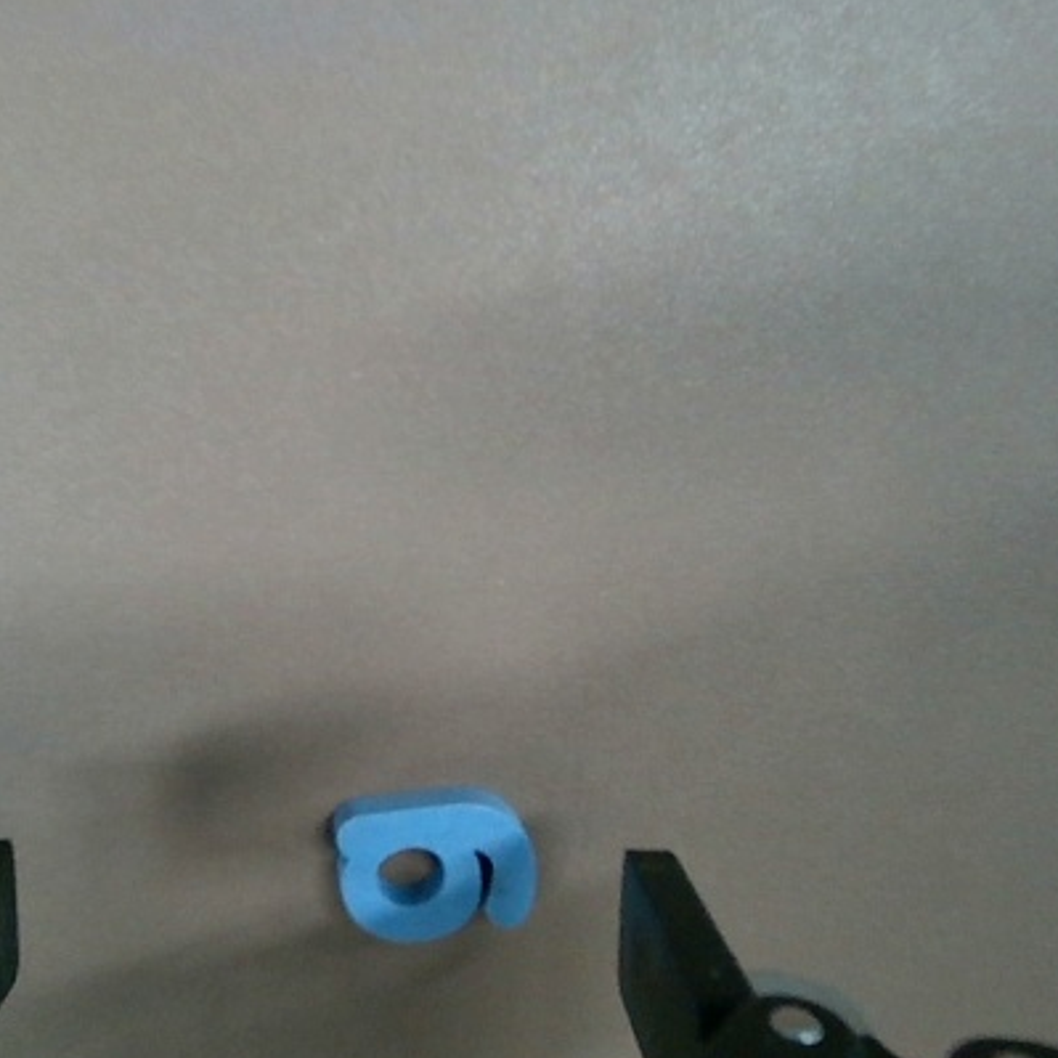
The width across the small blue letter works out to 32 mm.
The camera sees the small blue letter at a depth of 172 mm.
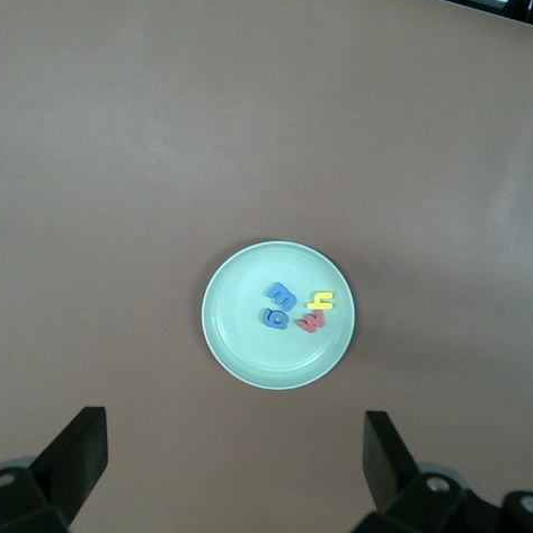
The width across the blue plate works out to 198 mm.
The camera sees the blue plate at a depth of 593 mm.
